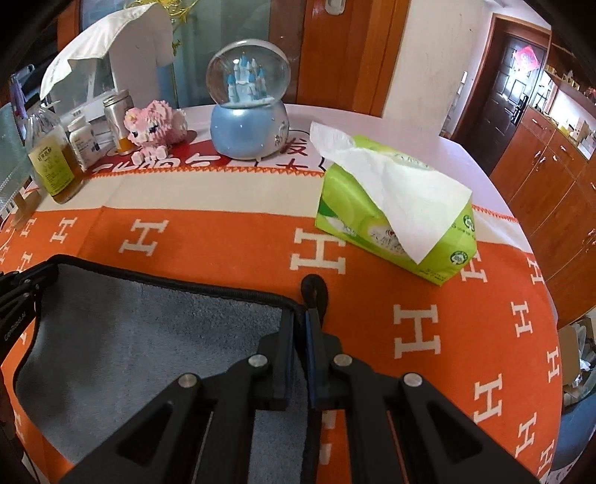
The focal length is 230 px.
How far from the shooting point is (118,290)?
14.7cm

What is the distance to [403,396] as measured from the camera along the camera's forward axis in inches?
2.38

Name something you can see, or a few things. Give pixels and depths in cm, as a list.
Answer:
- whole green tissue pack (395, 223): 12.9 cm

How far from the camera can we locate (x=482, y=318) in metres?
0.166

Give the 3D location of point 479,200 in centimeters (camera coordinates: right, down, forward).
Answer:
(29.6, -9.0, 27.7)

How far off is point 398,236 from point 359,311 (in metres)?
0.069

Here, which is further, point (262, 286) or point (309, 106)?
point (309, 106)

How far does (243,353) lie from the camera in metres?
0.133

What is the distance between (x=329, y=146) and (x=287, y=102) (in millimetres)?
396

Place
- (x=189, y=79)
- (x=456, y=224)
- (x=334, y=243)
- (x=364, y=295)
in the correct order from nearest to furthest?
(x=456, y=224)
(x=364, y=295)
(x=334, y=243)
(x=189, y=79)

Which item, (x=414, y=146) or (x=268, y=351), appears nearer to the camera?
(x=268, y=351)

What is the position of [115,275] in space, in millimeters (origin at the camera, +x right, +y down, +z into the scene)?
(-161, 17, 153)

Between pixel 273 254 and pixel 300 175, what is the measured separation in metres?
0.112

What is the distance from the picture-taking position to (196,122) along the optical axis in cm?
34.0

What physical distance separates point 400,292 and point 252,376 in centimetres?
15.0

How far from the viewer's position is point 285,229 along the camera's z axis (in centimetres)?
20.7

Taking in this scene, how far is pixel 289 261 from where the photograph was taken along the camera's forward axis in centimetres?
18.8

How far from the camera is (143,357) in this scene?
0.401ft
